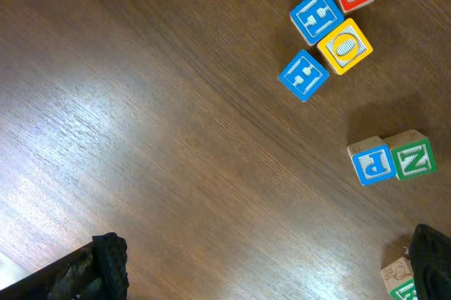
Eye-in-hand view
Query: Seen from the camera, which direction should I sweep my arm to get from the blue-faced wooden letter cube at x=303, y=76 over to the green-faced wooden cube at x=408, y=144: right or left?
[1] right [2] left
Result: [1]
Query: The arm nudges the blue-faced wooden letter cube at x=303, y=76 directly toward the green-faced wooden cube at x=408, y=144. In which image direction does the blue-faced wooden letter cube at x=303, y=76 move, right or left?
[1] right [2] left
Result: [1]
